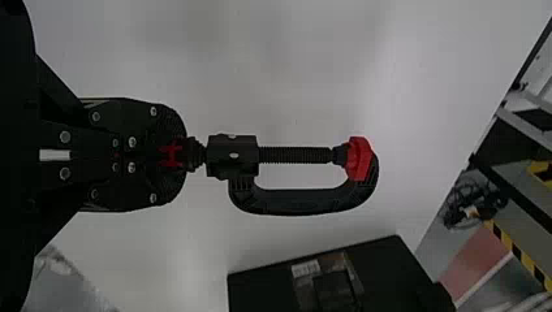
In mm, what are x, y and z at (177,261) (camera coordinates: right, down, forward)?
(-151, 165, 432)

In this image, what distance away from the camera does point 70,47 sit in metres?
0.217

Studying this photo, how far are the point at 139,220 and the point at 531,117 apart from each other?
210.5cm

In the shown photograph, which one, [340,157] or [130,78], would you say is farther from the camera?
[130,78]

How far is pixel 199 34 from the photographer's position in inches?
9.14

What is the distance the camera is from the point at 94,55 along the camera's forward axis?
224mm

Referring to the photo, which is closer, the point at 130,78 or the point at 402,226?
the point at 130,78

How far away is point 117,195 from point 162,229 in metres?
0.265

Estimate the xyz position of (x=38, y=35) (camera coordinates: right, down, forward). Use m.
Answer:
(-0.176, -0.088, 0.207)

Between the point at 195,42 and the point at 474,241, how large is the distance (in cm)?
316.3

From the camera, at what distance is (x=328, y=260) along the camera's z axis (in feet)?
1.612

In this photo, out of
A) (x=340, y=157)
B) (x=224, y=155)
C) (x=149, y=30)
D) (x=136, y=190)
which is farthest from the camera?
(x=149, y=30)

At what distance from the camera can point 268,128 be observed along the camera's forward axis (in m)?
0.310

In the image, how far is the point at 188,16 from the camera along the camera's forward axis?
0.222 meters

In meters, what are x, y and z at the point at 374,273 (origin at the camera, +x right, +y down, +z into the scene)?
(0.164, 0.200, 0.470)

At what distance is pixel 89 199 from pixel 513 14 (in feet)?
1.315

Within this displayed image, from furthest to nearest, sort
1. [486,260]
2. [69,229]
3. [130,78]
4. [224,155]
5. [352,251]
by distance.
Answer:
[486,260] > [352,251] > [69,229] > [130,78] > [224,155]

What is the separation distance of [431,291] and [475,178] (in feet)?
5.964

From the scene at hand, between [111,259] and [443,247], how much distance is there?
2885 millimetres

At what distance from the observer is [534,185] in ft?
6.302

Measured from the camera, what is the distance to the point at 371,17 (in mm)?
257

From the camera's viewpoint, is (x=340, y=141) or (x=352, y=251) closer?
(x=340, y=141)

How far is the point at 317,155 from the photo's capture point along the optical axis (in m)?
0.199
